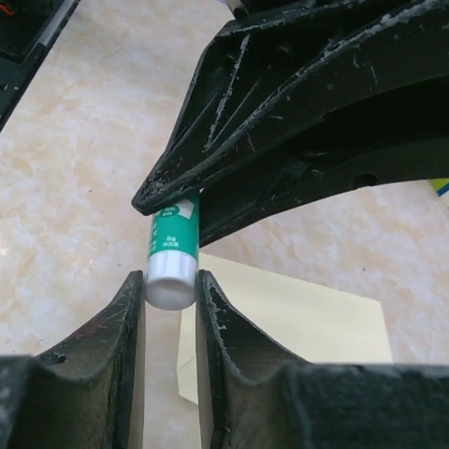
Would you mind estimating how wide the glue stick at [171, 271] is?
Answer: Approx. 0.7 inches.
Check the length of the glue stick at [171, 271].
Answer: Approx. 1.6 inches.
Of the two, the glue stick at [171, 271] and the pale cream envelope at [325, 322], which is closest to the camera?
Answer: The glue stick.
